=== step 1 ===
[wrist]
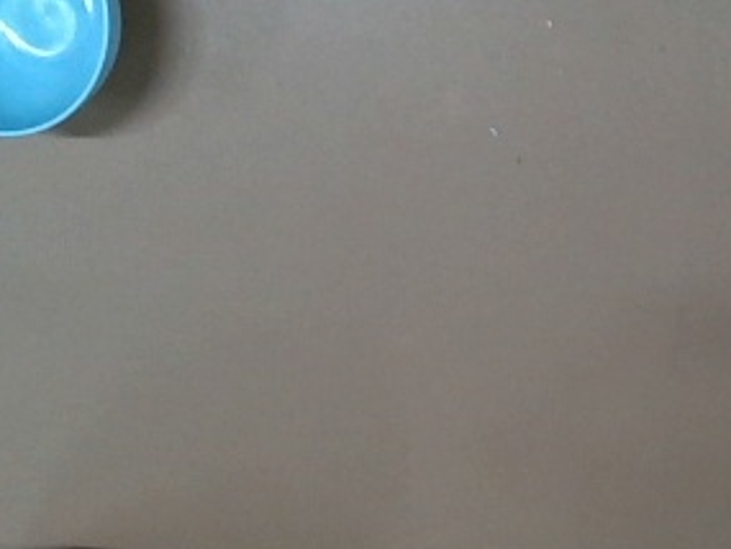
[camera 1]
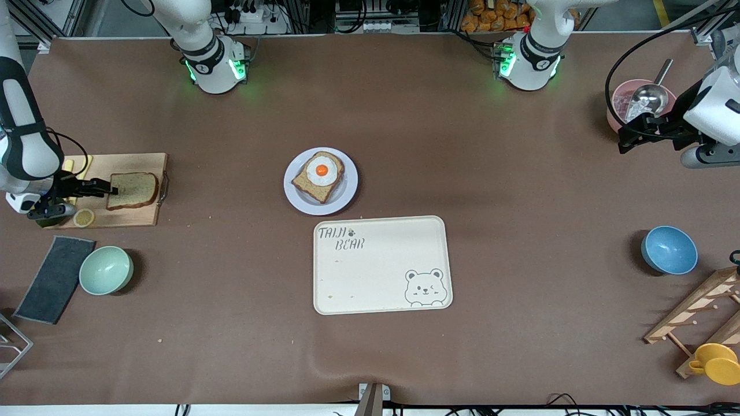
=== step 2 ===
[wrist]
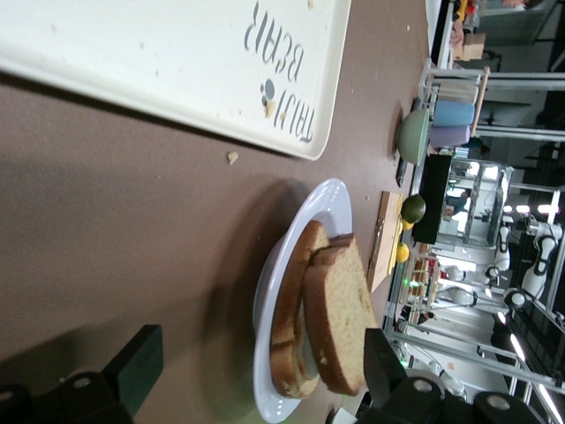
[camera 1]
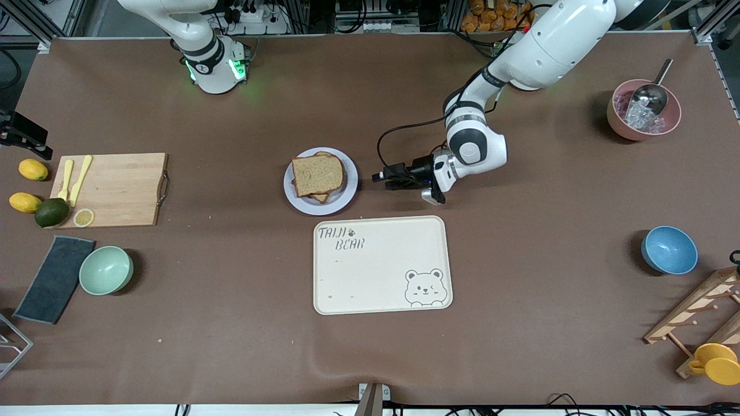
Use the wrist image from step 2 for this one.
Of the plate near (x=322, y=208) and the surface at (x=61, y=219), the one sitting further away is the plate near (x=322, y=208).
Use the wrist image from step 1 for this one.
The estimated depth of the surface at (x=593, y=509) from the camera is 63.0 cm.
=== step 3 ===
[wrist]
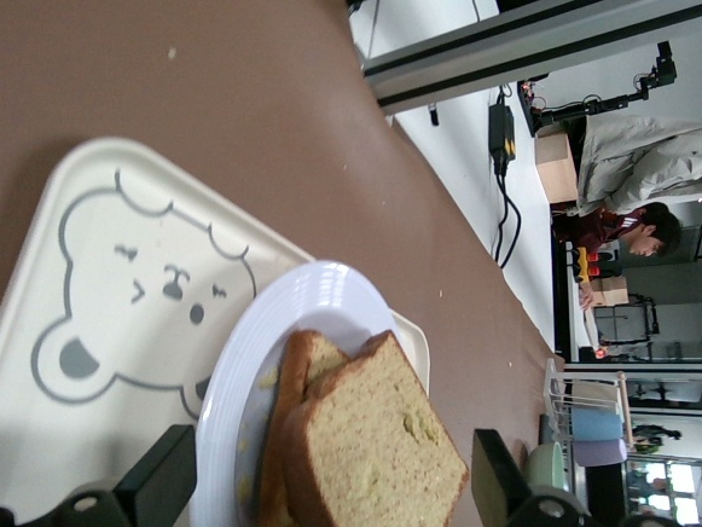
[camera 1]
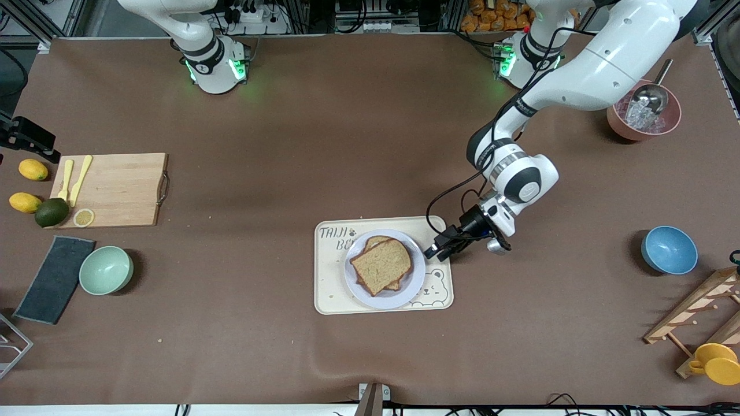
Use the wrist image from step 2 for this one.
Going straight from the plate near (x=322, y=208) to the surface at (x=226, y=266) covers 11.3 cm.
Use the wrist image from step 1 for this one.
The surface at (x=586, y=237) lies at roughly 59.1 cm from the camera.
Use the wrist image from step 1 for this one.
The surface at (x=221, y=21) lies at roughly 61.1 cm from the camera.
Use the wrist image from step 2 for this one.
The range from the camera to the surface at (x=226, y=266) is 23.3 cm.
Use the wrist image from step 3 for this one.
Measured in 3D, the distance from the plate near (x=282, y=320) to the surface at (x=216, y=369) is 5.8 cm.
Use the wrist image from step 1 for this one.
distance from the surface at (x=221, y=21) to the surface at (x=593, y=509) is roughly 38.1 cm
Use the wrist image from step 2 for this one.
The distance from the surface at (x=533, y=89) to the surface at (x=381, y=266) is 80.6 cm.
